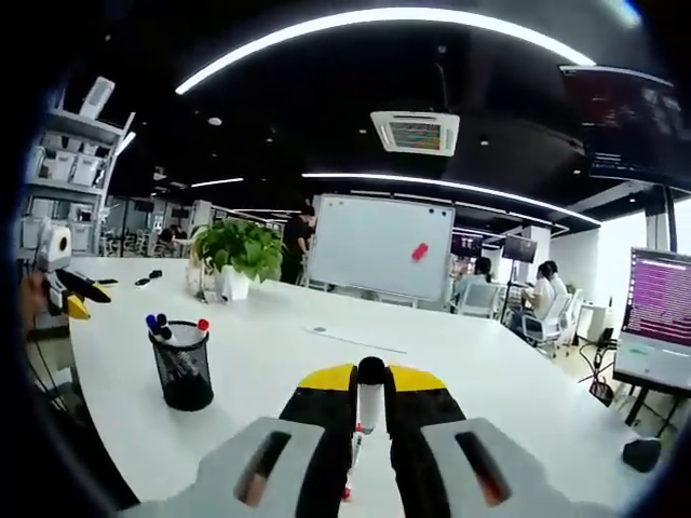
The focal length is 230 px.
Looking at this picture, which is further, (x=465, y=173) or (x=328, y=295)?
(x=465, y=173)

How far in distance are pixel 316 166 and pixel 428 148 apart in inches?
89.13

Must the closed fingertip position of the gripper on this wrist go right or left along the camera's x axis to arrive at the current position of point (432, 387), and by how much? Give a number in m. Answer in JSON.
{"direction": "right", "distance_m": 0.018}

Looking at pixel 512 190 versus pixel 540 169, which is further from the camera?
pixel 512 190

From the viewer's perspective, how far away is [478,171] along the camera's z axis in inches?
127.24

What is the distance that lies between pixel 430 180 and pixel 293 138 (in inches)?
101.17

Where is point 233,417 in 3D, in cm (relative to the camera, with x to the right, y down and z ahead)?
(-16.6, 19.8, 20.9)

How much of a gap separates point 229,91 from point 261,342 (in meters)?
2.96

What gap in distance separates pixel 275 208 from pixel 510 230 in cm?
606.3

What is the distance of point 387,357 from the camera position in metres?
0.50

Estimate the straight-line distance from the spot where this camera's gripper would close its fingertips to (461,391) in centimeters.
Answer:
34.6

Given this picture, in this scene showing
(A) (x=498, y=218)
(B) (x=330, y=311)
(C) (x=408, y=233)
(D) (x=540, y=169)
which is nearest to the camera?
(B) (x=330, y=311)

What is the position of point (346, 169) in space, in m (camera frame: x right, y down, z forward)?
(-0.305, -1.793, 4.094)

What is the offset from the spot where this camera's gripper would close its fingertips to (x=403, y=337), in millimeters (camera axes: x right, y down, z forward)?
(115, 170, 539)

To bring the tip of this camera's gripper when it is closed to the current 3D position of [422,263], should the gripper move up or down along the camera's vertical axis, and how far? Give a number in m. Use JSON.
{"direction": "up", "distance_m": 0.055}

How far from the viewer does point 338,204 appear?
151.6cm

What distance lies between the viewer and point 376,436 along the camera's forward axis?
23.0cm

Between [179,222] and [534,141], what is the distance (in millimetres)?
7316

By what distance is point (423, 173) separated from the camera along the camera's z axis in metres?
3.78

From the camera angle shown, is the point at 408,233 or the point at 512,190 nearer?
the point at 408,233

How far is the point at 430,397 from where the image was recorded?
2.89 inches

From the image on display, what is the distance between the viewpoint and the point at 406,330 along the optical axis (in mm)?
735

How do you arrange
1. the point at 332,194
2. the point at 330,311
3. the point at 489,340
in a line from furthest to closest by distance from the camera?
the point at 332,194, the point at 330,311, the point at 489,340

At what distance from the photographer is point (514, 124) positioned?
1819 mm

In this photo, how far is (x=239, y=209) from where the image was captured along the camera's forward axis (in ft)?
15.89

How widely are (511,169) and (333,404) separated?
3.99 metres

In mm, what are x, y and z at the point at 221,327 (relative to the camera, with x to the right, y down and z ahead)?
(-360, 164, 489)
